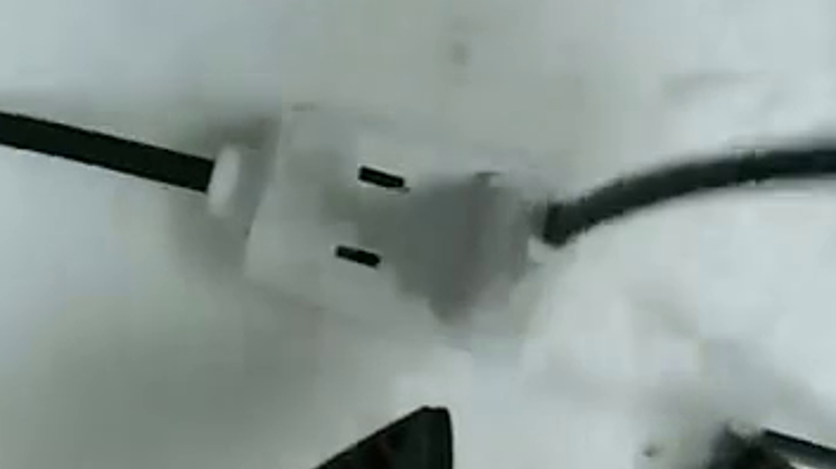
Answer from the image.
### The plug seen at [375, 223] width? Tell me briefly.
Measured across, the plug seen at [375, 223] comes to 1.1 inches.

### So how far away from us is the plug seen at [375, 223] in this picture? Tell me briefly.
The distance between the lens and the plug seen at [375, 223] is 6.4 inches.

### What is the maximum extent of the plug seen at [375, 223]? Tell me briefly.
Tip to tip, the plug seen at [375, 223] measures about 2.1 inches.

